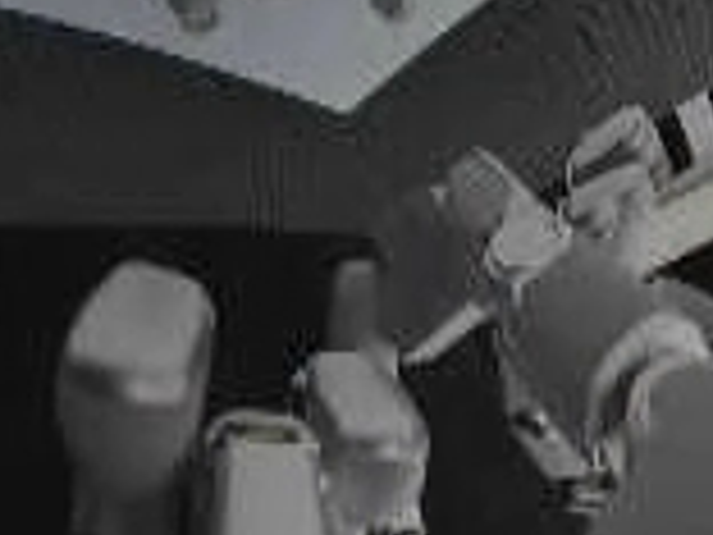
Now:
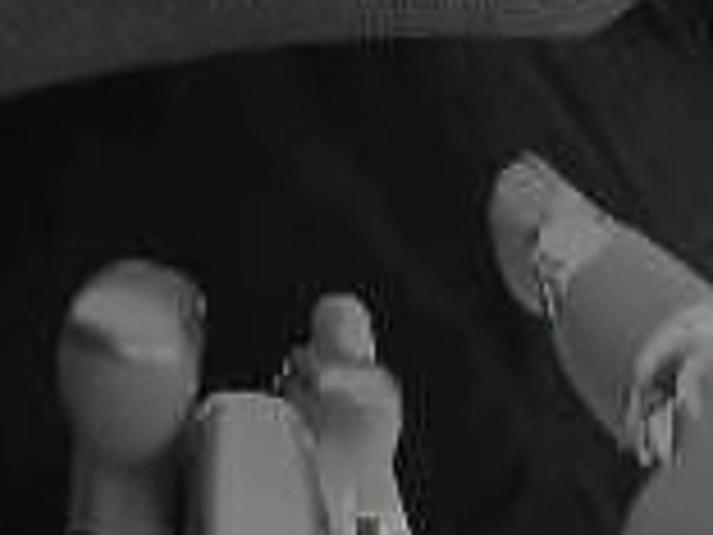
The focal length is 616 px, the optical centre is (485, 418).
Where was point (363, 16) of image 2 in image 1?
[202, 210]
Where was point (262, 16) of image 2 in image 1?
[89, 201]
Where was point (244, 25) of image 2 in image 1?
[70, 207]
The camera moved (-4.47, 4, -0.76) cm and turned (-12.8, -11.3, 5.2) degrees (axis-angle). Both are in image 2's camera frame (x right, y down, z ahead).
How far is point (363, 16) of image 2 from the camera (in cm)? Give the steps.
In image 1: (202, 210)
Lens distortion: too large to triangulate
Depth by eye ≈ 39.2 cm
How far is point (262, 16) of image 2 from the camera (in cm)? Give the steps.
In image 1: (89, 201)
Lens distortion: too large to triangulate
Depth by eye ≈ 31.8 cm
